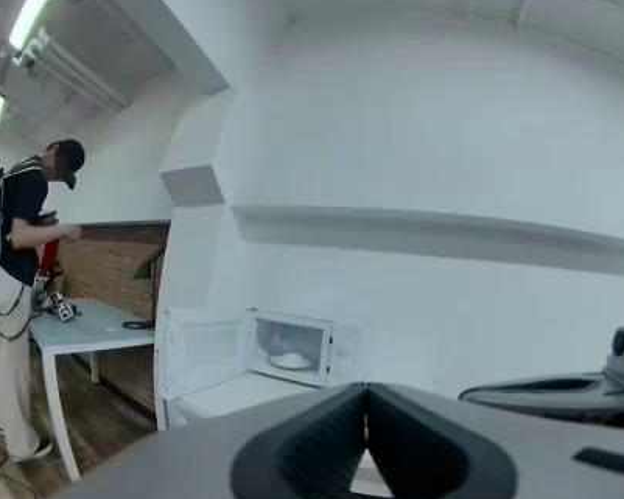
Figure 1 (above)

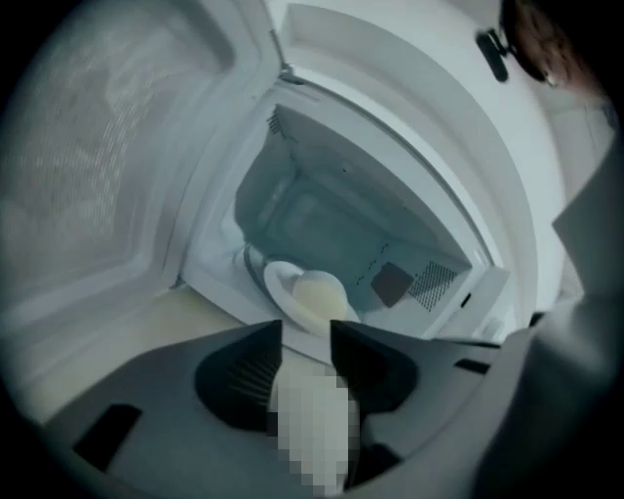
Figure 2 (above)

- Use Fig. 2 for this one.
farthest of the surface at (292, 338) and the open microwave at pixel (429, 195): the surface at (292, 338)
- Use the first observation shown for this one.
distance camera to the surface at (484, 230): 890 millimeters
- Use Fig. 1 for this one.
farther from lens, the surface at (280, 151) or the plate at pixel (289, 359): the surface at (280, 151)
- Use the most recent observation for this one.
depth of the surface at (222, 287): 145 millimeters
